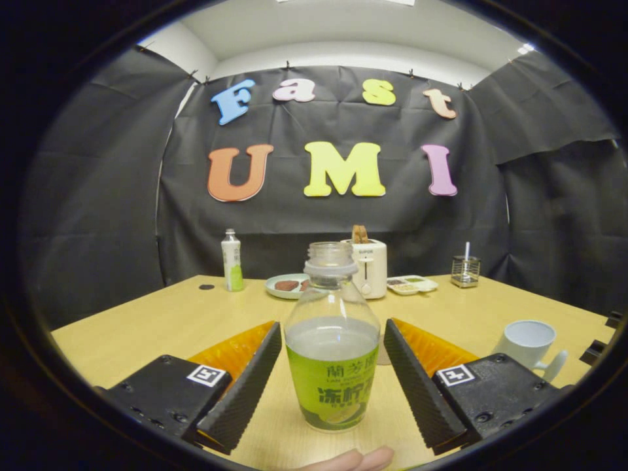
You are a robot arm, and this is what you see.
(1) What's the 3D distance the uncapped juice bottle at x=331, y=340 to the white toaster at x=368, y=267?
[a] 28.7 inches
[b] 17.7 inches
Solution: [b]
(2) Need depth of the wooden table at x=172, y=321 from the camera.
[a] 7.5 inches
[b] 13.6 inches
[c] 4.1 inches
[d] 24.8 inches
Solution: [b]
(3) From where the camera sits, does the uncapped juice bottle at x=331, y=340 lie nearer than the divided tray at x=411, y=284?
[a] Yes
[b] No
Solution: [a]
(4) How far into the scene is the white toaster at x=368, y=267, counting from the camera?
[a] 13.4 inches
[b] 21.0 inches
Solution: [b]
